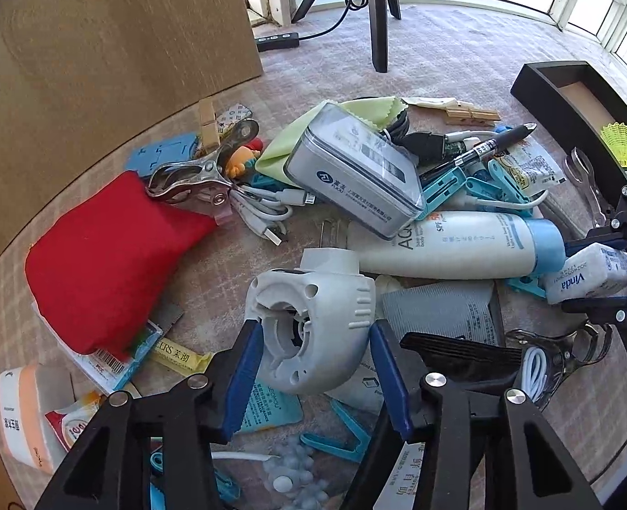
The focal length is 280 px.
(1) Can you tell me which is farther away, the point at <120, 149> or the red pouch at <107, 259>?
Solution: the point at <120, 149>
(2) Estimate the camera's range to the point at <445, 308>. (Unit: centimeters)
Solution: 13.4 centimetres
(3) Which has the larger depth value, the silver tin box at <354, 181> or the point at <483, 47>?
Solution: the point at <483, 47>
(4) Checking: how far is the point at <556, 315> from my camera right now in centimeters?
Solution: 14.1 centimetres
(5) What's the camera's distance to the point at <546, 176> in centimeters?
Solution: 14.5 centimetres
